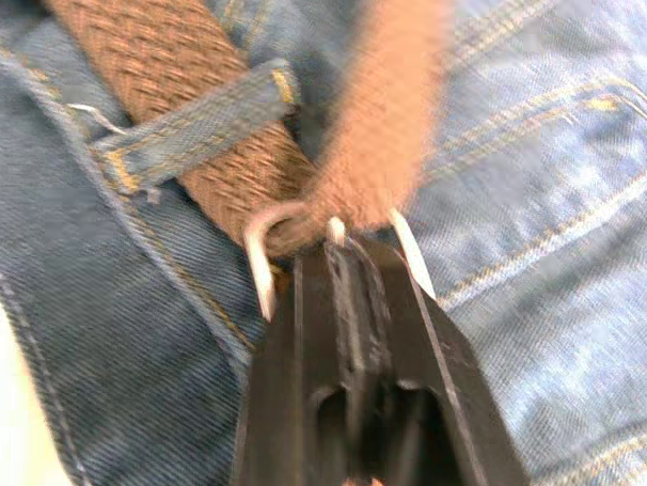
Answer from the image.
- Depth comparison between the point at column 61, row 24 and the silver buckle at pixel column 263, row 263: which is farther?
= point at column 61, row 24
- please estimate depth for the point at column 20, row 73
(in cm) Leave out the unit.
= 12
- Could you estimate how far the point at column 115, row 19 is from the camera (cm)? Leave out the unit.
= 12
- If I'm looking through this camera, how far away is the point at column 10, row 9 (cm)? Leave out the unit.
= 12
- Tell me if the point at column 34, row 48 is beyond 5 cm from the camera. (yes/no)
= yes
